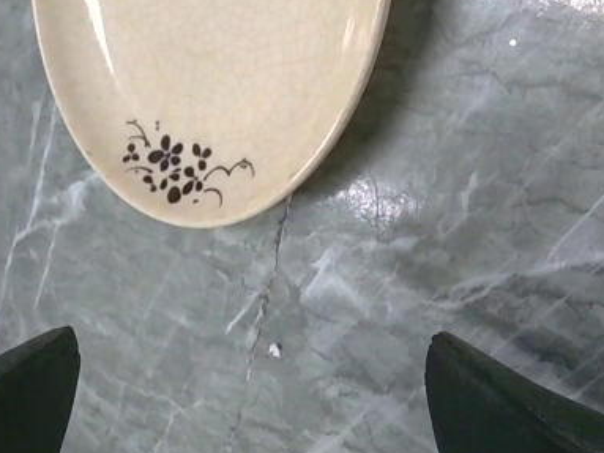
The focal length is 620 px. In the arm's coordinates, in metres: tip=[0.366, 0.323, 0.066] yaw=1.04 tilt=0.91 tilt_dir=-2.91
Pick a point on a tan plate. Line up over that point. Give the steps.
Tan plate: at (210, 22)
Going straight down, the gripper lands at: (364, 297)
Error right in the image: about -0.056 m
Error up in the image: about 0.081 m
Image right, in the arm's axes = (cos(yaw), sin(yaw)) = (cos(1.04), sin(1.04)) = (0.506, 0.862)
Image up, in the arm's axes = (-sin(yaw), cos(yaw)) = (-0.862, 0.506)
Move = error right * image right + error up * image up = -0.056 * (0.506, 0.862) + 0.081 * (-0.862, 0.506) = (-0.098, -0.007) m
Target = tip + move = (0.366, 0.323) + (-0.098, -0.007) = (0.268, 0.316) m
Distance to move = sqrt((-0.098)^2 + (-0.007)^2) = 0.098 m
Already lined up (within 0.02 m)? 0.098 >= 0.02, so no
